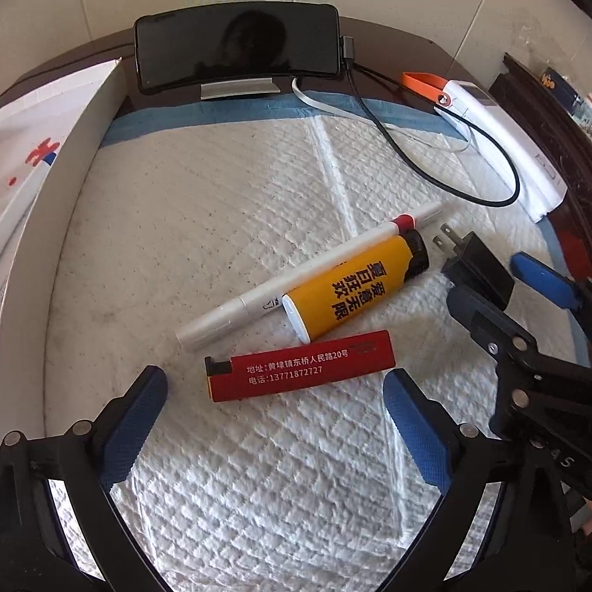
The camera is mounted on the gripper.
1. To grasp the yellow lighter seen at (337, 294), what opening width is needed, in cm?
about 2.2 cm
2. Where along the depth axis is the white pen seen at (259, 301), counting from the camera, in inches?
about 4.7 in
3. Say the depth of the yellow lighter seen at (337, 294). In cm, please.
about 11.4 cm
